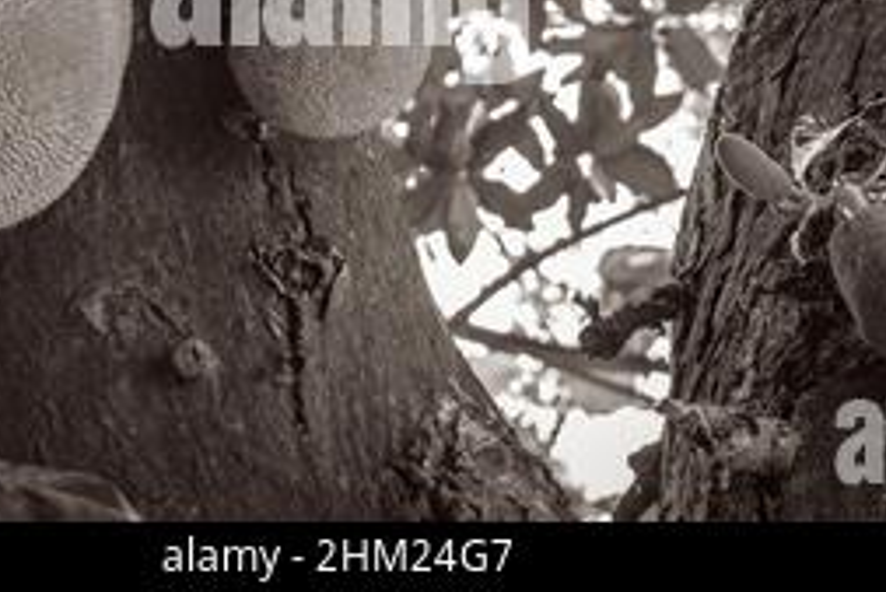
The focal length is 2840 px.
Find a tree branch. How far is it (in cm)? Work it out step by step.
Position in the image: (551, 253)
Edge pixels: (450, 317), (681, 190)
Size in the image = sqrt((681 - 450)^2 + (317 - 190)^2) = 264 px
True size ≈ 32.6 cm
Distance = focal length * true size / size in the image = 2840 * 32.6 / 264 = 350.7 cm
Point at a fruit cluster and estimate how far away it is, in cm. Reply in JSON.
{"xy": [870, 264], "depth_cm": 221.5}
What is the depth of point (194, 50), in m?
2.31
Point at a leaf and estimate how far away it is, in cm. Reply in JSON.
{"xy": [57, 495], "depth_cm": 189.5}
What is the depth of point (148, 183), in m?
2.25
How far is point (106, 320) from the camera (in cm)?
218.8
